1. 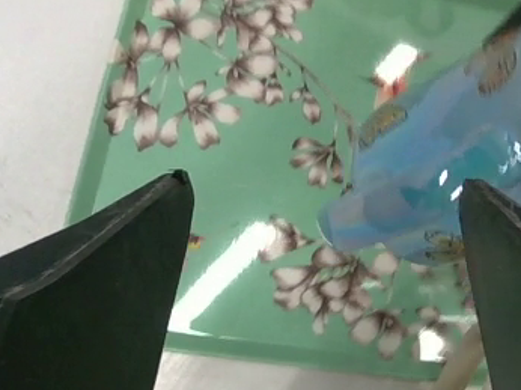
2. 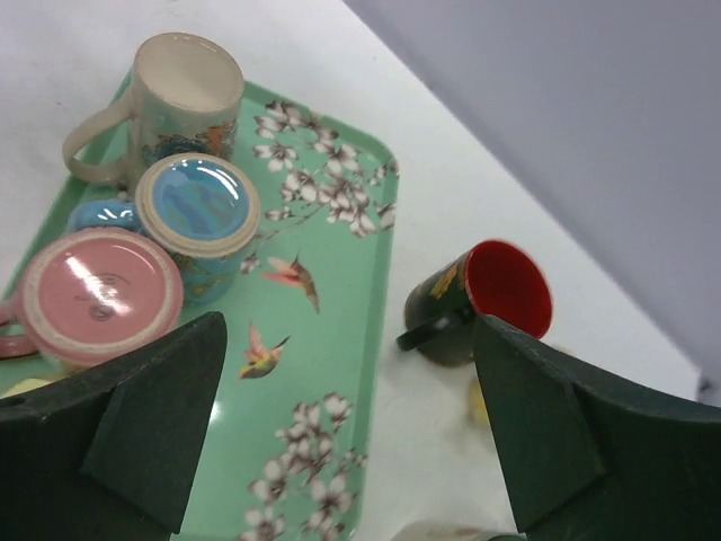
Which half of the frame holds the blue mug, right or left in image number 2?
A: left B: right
A
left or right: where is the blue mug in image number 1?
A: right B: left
A
